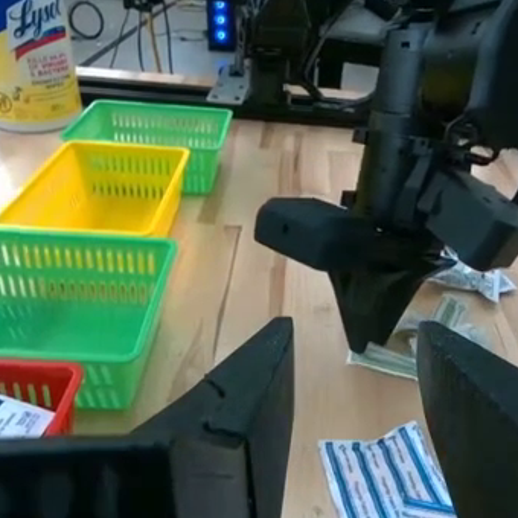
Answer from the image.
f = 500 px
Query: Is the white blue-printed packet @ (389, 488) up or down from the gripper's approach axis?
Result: down
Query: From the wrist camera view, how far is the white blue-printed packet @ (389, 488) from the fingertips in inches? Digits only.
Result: 7.5
